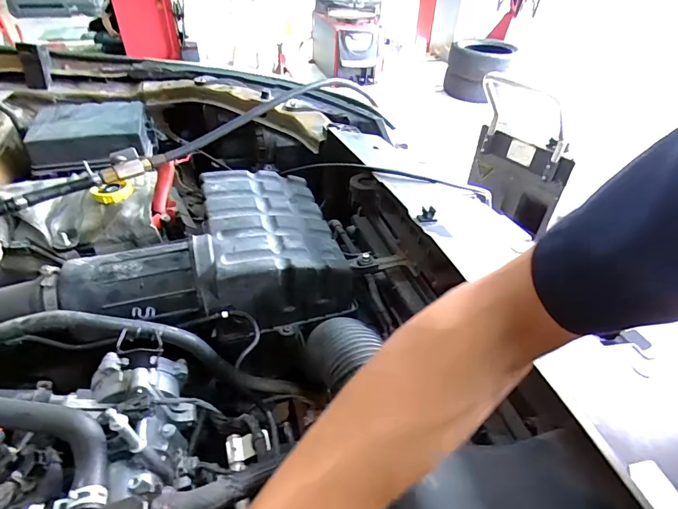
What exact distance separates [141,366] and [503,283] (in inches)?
14.36

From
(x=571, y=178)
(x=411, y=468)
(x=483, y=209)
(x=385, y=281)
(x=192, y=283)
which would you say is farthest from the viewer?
(x=571, y=178)

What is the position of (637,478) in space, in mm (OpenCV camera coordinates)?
(214, 161, 290)

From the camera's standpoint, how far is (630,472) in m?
0.294

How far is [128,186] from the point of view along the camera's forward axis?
607 millimetres

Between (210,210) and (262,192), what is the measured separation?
9.3 centimetres

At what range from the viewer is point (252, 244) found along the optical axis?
0.531m

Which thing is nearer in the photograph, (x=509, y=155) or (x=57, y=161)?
(x=57, y=161)

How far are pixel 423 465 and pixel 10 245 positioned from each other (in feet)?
1.855

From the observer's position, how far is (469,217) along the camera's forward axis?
2.240 ft

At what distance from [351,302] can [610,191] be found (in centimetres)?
40.6

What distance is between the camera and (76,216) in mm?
574

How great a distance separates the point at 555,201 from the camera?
122.8 cm

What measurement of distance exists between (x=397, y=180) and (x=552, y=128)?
1063 mm

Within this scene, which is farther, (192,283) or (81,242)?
(81,242)

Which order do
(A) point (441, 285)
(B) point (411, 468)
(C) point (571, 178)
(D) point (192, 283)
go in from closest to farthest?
1. (B) point (411, 468)
2. (D) point (192, 283)
3. (A) point (441, 285)
4. (C) point (571, 178)

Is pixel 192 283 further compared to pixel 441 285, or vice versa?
pixel 441 285

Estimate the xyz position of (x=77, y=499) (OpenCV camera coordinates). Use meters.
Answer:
(-0.207, 0.194, 0.321)

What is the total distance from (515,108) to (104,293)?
1.210 m

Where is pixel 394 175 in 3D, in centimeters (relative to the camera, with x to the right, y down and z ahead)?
(8.4, -12.1, 62.1)

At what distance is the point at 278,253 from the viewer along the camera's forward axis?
0.533m

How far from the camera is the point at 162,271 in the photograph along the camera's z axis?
1.590ft

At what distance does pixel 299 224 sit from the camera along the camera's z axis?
59.9 cm
